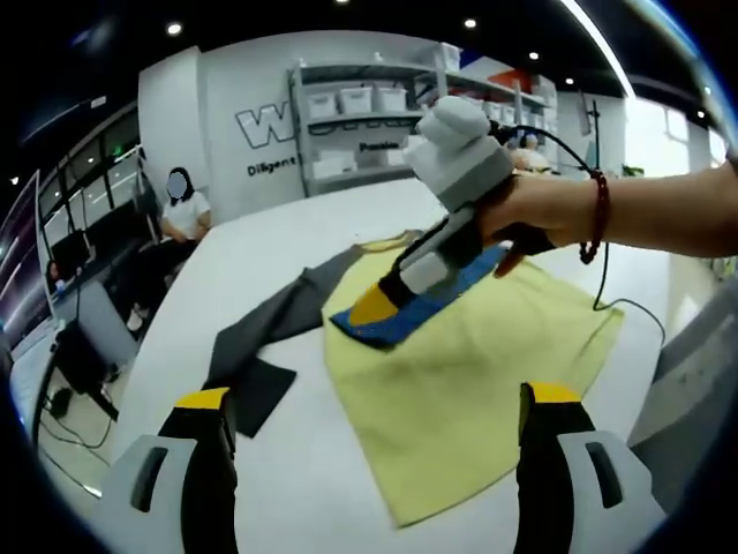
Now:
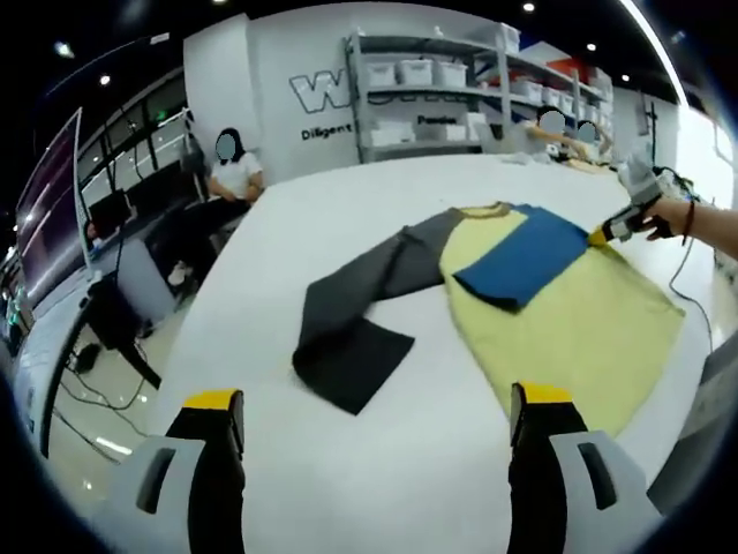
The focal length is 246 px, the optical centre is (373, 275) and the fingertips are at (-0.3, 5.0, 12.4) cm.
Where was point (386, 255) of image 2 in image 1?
[278, 302]
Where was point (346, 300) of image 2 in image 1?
[242, 345]
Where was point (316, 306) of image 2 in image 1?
[219, 351]
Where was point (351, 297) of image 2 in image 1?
[246, 341]
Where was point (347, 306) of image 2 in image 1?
[241, 350]
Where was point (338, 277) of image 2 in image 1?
[240, 325]
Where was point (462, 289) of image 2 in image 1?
[338, 330]
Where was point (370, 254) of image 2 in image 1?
[271, 300]
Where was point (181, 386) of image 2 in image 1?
[133, 419]
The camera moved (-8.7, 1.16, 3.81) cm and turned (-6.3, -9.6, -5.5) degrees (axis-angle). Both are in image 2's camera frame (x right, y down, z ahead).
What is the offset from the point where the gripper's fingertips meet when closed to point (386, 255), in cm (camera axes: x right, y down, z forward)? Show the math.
Same point in image 1: (278, 302)
Lens distortion: too large to triangulate
Depth by eye ≈ 32.9 cm
Right of the camera = (x − centre x) × depth ÷ focal length = (386 − 373) × 32.9 ÷ 246 = 1.7 cm
Down from the camera = (y − centre y) × depth ÷ focal length = (255 − 275) × 32.9 ÷ 246 = -2.7 cm
From the fingertips = (right, down, depth) − fingertips = (1.7, -2.7, 32.9) − (-0.3, 5.0, 12.4) = (2.0, -7.7, 20.5) cm
Between the fingers? no
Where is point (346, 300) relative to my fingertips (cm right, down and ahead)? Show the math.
Same point in image 1: (242, 345)
Lens distortion: too large to triangulate
Depth by eye ≈ 26.1 cm
Right of the camera = (x − centre x) × depth ÷ focal length = (346 − 373) × 26.1 ÷ 246 = -2.9 cm
Down from the camera = (y − centre y) × depth ÷ focal length = (300 − 275) × 26.1 ÷ 246 = 2.7 cm
From the fingertips = (right, down, depth) − fingertips = (-2.9, 2.7, 26.1) − (-0.3, 5.0, 12.4) = (-2.6, -2.3, 13.7) cm
Between the fingers? no
